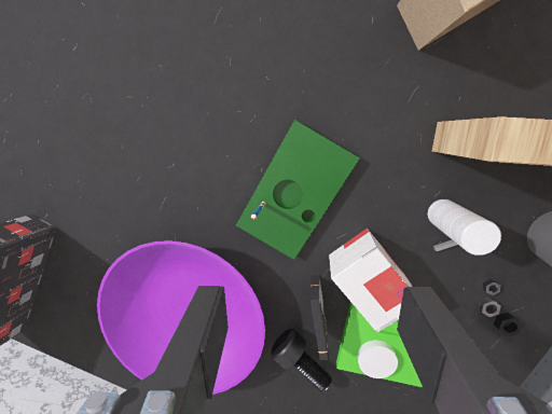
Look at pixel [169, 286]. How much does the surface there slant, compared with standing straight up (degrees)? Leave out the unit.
90
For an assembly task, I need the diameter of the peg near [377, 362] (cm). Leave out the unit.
4
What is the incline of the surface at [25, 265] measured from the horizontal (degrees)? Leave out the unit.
90
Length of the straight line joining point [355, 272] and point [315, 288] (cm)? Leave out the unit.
5
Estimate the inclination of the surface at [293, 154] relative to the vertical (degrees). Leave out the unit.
90
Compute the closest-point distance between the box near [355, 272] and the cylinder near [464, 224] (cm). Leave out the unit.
5
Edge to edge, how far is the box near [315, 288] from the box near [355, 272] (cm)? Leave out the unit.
2
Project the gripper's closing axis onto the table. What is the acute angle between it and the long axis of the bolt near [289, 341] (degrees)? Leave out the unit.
46
